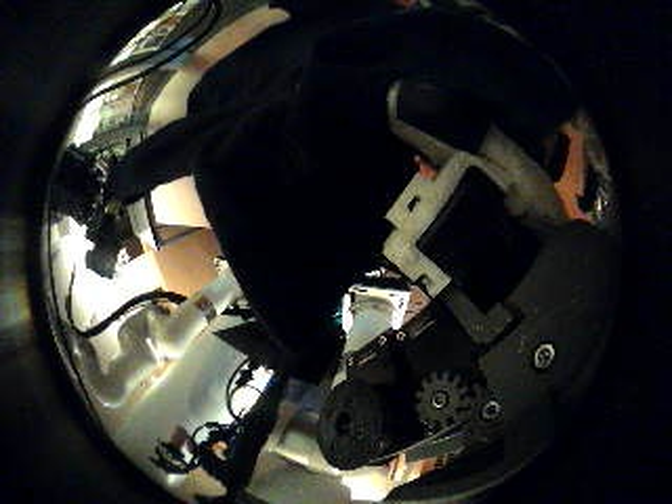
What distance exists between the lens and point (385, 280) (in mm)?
335

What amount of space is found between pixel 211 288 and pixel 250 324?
0.213 metres

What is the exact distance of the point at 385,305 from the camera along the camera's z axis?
31.8 centimetres

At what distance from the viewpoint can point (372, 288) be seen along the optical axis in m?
0.318

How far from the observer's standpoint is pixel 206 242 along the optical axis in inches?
64.95

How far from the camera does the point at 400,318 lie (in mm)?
320

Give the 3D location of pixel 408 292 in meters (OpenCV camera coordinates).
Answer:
(0.157, 0.092, 0.295)

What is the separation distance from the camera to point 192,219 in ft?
1.204

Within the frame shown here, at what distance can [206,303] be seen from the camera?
1.177ft

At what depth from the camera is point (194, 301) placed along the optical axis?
0.340 meters

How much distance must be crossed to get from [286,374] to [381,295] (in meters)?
0.283

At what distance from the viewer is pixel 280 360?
0.344 meters

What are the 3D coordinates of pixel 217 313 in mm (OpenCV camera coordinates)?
(-333, 195, 383)

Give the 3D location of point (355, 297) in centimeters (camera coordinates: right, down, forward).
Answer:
(5.5, 10.8, 33.6)
